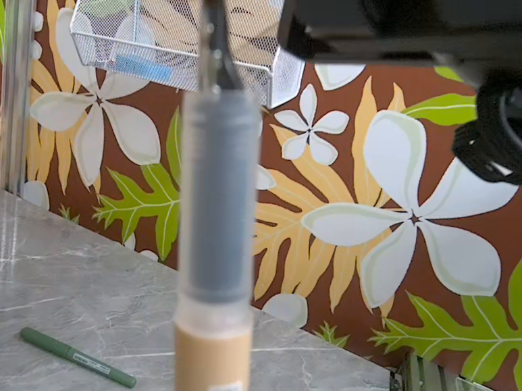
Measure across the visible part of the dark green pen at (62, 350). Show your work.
Actual span ≈ 13.9 cm
Edges: (20, 331), (135, 383)
Span in the image = √((135 - 20)² + (383 - 331)²) = 126 px
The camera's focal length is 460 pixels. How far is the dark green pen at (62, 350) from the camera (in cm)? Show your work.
Distance from the camera = focal length × actual span / span in the image = 460 × 13.9 / 126 = 50.7 cm
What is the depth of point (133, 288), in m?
0.641
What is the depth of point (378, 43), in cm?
10.3
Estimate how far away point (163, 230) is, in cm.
77.0
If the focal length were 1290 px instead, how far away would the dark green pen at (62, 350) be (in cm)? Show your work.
Distance from the camera = focal length × actual span / span in the image = 1290 × 13.9 / 126 = 142.3 cm
